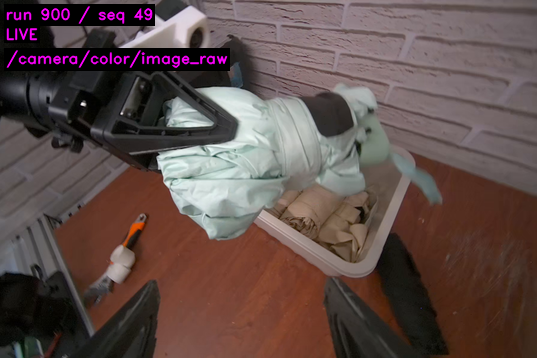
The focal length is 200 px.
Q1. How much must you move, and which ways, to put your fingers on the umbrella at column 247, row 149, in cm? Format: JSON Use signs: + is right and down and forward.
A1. {"right_cm": 0.1, "down_cm": -3.5, "forward_cm": 8.7}

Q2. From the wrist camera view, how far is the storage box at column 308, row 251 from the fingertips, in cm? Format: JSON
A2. {"result_cm": 19.7}

